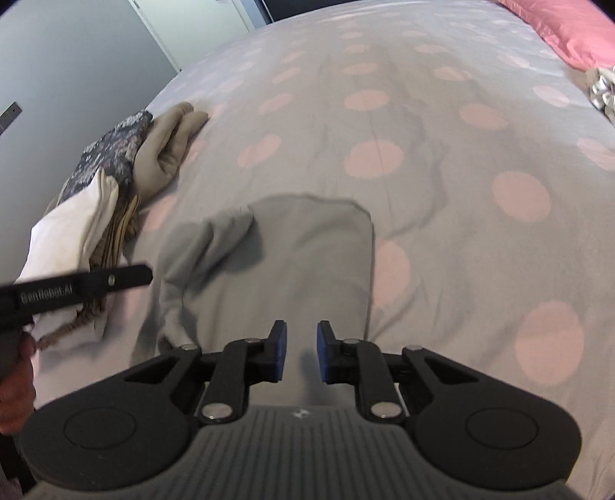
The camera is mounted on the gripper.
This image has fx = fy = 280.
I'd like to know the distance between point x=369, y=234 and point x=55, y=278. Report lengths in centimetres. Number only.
23.8
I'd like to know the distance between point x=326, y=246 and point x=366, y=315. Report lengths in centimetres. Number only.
6.6
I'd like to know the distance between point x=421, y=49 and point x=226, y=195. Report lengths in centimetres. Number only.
51.9
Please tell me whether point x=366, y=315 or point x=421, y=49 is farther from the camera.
point x=421, y=49
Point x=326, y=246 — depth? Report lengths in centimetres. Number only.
24.0
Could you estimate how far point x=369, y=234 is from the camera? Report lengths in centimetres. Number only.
24.6
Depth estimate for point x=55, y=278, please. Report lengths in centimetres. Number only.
11.6
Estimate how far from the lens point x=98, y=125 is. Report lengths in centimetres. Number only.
142.1
